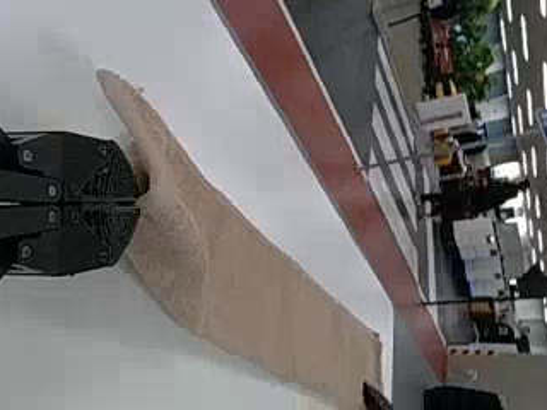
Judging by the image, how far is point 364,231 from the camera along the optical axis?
363.9 cm

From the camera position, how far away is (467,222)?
7.65 metres

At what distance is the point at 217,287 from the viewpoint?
42.5cm

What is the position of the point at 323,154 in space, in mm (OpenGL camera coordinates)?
(410, 414, -3046)

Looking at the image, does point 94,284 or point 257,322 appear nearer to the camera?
point 94,284

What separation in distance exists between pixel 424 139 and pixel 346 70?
4.68 meters

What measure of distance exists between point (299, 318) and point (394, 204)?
4.67 m

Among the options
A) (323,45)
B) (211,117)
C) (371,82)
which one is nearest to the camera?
(211,117)

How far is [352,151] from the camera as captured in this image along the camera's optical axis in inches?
148.46

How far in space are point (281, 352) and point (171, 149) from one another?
31.9cm

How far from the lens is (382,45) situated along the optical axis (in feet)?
20.29

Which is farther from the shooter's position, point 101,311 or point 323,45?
point 323,45

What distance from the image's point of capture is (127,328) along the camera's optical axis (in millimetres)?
337

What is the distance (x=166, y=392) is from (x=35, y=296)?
16.3 centimetres

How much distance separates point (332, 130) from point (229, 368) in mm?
3060

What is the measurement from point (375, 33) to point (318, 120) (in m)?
3.73

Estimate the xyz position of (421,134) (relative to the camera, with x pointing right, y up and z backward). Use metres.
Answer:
(3.105, 1.496, -7.845)

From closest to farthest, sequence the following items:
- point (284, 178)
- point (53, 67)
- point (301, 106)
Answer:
point (53, 67) < point (284, 178) < point (301, 106)

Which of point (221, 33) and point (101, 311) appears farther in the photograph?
point (221, 33)

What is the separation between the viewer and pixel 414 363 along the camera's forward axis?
4461mm

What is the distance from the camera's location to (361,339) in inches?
30.46

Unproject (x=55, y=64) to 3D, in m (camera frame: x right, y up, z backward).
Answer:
(-0.186, 0.120, -0.307)

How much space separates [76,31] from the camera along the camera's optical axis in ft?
1.07
